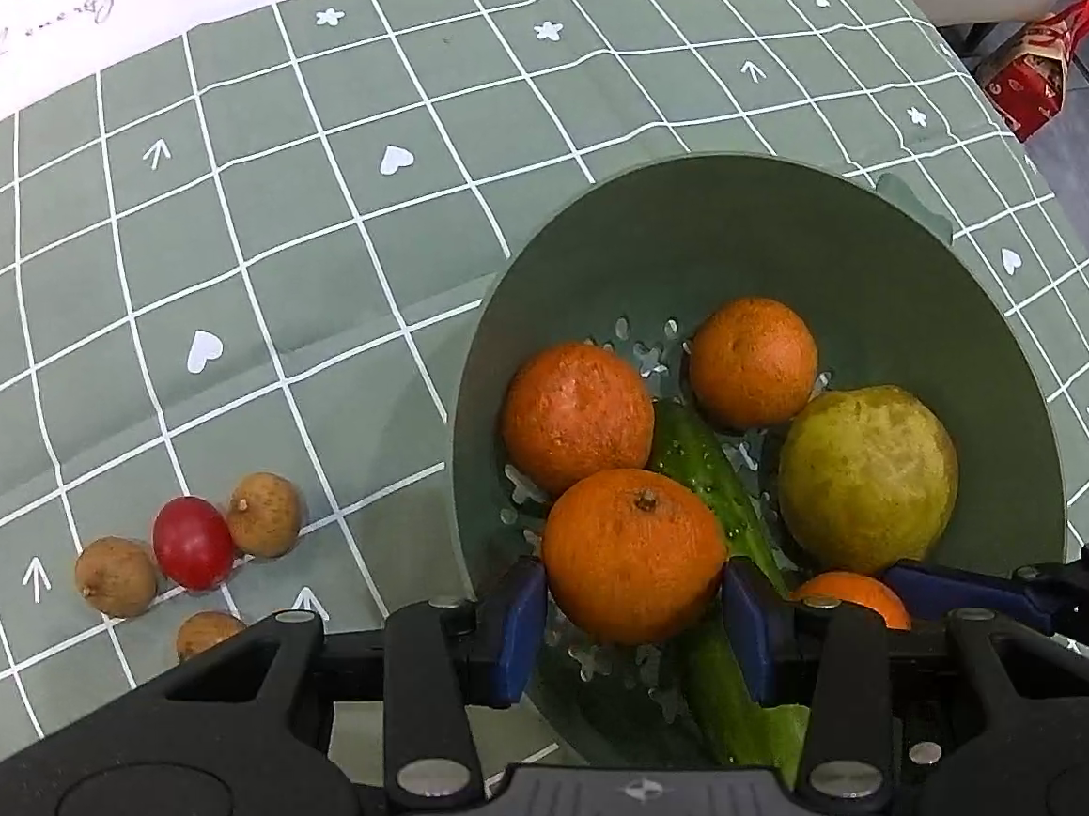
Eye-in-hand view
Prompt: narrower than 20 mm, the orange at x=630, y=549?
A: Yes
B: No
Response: B

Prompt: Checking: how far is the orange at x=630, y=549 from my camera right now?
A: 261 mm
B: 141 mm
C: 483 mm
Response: B

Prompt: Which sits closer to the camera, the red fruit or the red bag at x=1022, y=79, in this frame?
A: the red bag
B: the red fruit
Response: B

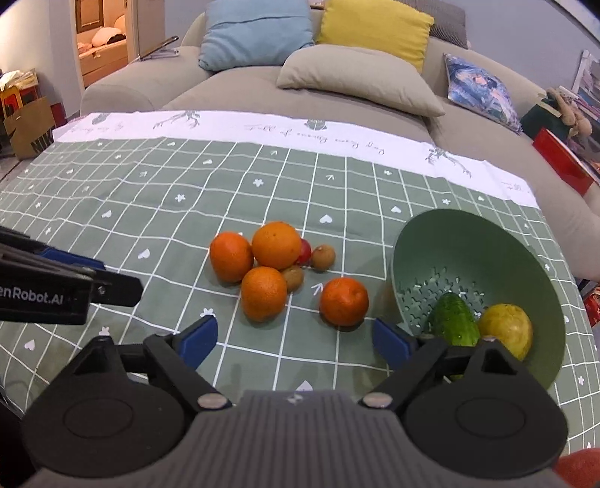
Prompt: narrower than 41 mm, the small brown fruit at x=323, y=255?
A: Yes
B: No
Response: A

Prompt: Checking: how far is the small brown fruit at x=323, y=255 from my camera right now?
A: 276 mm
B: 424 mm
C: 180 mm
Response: A

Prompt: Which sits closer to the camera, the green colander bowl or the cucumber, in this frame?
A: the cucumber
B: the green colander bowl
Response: A

